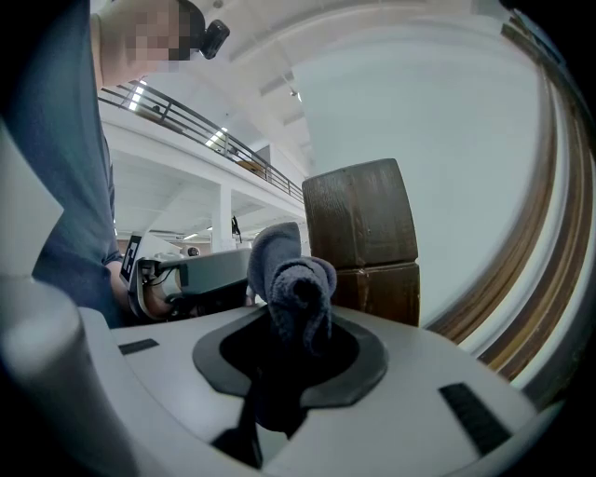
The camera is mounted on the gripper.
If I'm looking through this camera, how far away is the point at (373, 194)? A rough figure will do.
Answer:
Around 18 centimetres
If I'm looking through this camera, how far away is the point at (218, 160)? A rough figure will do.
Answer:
Around 202 centimetres
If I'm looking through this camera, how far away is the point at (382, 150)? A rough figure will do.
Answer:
Around 31 centimetres
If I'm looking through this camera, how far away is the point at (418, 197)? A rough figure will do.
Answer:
Around 27 centimetres
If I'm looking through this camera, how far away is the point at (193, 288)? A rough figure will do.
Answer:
Around 10 centimetres
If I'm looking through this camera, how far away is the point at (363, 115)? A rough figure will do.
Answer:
Around 32 centimetres
